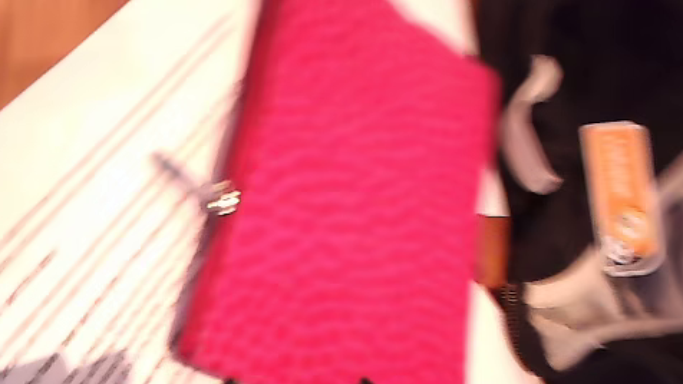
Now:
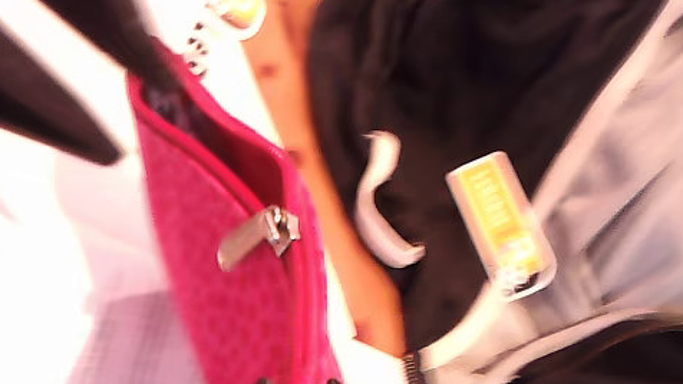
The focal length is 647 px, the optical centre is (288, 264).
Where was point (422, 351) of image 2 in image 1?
[525, 285]
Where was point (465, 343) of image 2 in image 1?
[561, 296]
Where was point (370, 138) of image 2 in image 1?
[535, 58]
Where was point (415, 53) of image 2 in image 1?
out of view
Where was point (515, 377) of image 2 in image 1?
[602, 347]
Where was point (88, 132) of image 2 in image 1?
moved
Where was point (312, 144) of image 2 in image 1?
[469, 41]
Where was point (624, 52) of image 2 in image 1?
out of view
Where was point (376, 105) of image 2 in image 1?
[541, 29]
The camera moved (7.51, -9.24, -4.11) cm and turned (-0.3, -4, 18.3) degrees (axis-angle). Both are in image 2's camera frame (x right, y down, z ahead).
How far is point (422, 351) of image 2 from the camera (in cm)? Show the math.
Match in image 1: (525, 285)
Lens distortion: small
With the camera's turn undone = (525, 285) rotated by (0.3, 4, -18.3) degrees = (571, 197)
Shift in y = 197 - 351 = -154 px
Pixels from centre = 197 - 264 = -67 px
Depth = (focal length · move down - pixels from centre · move ahead) / shift = (647 · (-9.24) - (-67) · (-4.11)) / (-154) = (-5978.28 - 275.37) / (-154) = -6253.65 / (-154) = 40.6 cm
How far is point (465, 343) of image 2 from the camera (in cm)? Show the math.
Match in image 1: (561, 296)
Lens distortion: small
With the camera's turn undone = (561, 296) rotated by (0.3, 4, -18.3) degrees = (611, 196)
Shift in y = 196 - 343 = -147 px
Pixels from centre = 196 - 264 = -68 px
Depth = (focal length · move down - pixels from centre · move ahead) / shift = (647 · (-9.24) - (-68) · (-4.11)) / (-147) = (-5978.28 - 279.48) / (-147) = -6257.76 / (-147) = 42.6 cm
